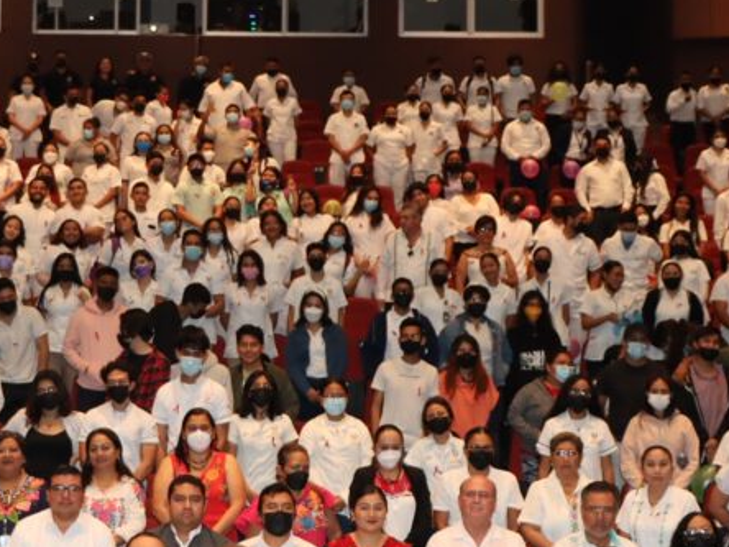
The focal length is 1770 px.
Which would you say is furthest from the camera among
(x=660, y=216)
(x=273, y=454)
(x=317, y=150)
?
(x=317, y=150)

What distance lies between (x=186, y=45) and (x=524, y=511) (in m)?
18.4

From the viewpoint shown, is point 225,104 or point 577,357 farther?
point 225,104

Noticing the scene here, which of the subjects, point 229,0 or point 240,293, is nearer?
point 240,293

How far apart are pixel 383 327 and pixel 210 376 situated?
2.43 meters

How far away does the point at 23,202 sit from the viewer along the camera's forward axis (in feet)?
57.4

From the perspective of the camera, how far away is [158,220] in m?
17.0

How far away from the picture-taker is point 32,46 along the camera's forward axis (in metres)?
27.9

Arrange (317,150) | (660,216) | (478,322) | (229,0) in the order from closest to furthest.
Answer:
(478,322), (660,216), (317,150), (229,0)

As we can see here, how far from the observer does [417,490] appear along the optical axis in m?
11.2

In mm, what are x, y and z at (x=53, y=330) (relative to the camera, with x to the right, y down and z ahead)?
(-2709, 500, 15236)

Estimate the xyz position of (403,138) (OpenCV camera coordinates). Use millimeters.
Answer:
(453, -1619, 21472)

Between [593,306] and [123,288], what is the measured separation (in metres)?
4.16

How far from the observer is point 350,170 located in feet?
70.5

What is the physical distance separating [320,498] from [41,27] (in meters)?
18.8

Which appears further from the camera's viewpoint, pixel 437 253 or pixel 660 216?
pixel 660 216

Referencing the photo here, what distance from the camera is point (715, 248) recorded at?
1931 cm

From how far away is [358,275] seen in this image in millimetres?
16718

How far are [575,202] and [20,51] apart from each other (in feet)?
40.1

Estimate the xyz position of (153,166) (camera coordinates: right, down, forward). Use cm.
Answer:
(-226, -115, 1886)

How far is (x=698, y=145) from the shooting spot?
78.1 feet

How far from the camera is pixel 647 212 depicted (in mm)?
19613

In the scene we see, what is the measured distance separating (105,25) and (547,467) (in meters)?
17.8
